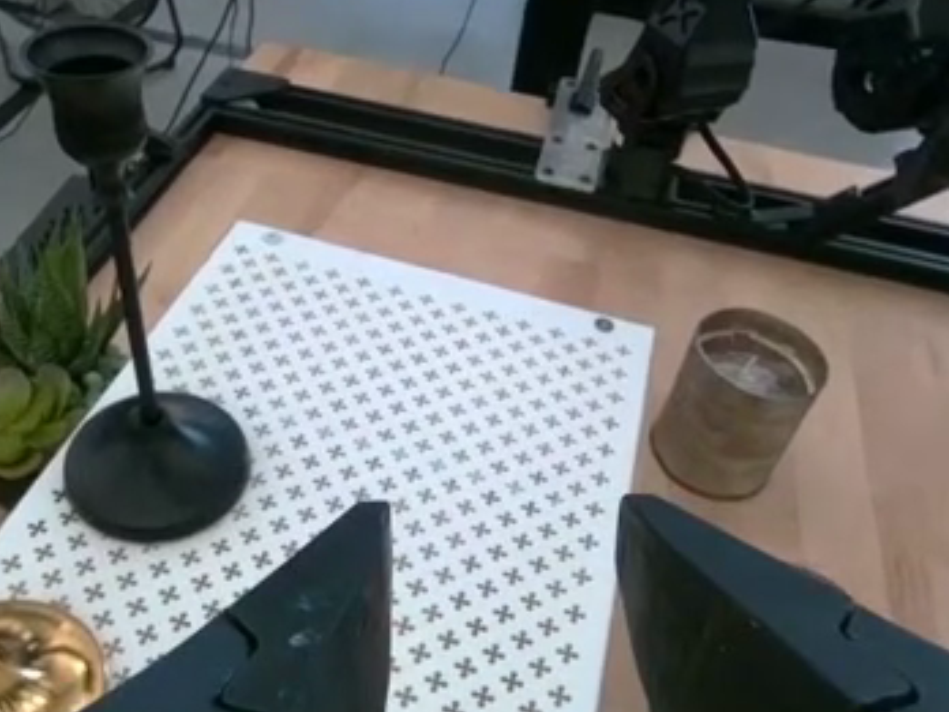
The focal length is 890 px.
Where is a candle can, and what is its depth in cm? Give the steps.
Position in the image: (751, 377)
Edges: (693, 490), (778, 319)
Size in pixels = √((778 − 693)² + (490 − 319)²) = 191 px
Real size ≈ 11.2 cm
Depth = focal length × real size / size in pixels = 890 × 11.2 / 191 = 52.2 cm
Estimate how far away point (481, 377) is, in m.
0.390
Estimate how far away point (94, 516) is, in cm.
31.0
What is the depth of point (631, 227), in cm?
72.3
